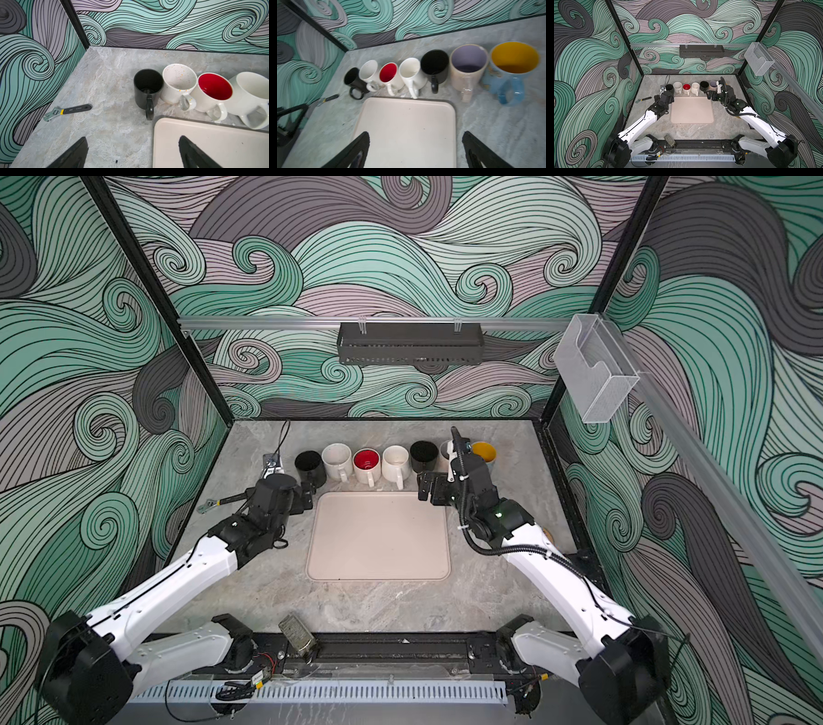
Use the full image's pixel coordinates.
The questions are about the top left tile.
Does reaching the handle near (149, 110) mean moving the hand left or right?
right
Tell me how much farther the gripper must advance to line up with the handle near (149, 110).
about 4.7 in
